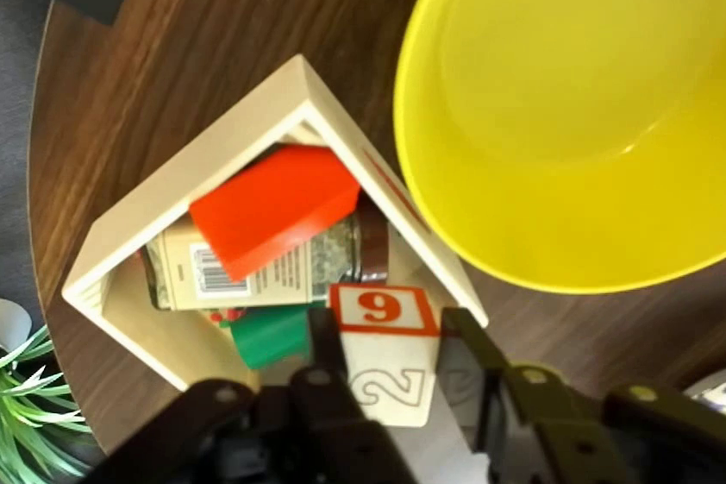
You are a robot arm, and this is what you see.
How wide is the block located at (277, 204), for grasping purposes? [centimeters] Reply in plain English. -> From the image, the width of the block located at (277, 204) is estimated at 4 centimeters.
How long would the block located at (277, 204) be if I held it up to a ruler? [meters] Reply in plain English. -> The length of the block located at (277, 204) is about 0.06 meters.
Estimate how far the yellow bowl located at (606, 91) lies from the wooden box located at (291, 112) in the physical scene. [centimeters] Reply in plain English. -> The distance separating the wooden box located at (291, 112) and the yellow bowl located at (606, 91) is roughly 15 centimeters.
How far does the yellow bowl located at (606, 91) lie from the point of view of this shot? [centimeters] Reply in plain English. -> From the lens, the yellow bowl located at (606, 91) is about 28 centimeters away.
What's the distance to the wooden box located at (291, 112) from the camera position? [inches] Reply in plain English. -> From the lens, the wooden box located at (291, 112) is about 9 inches away.
